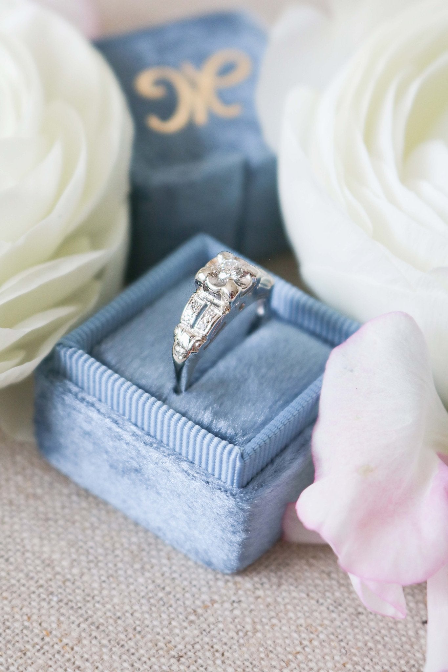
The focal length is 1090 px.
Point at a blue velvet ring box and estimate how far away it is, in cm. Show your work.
Location: (197, 431)
Edge pixels: (38, 375), (307, 445)
Size in the image = √((307 - 38)² + (445 - 375)²) = 278 px
Actual size ≈ 5.2 cm
Depth = focal length · actual size / size in the image = 1090 · 5.2 / 278 = 20.4 cm
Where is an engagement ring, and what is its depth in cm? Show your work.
Location: (217, 312)
Edge pixels: (178, 390), (250, 264)
Size in the image = √((250 - 178)² + (390 - 264)²) = 145 px
Actual size ≈ 2.7 cm
Depth = focal length · actual size / size in the image = 1090 · 2.7 / 145 = 20.3 cm
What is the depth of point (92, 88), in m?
0.226
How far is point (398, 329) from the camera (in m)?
0.184
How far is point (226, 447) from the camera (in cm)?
18.8
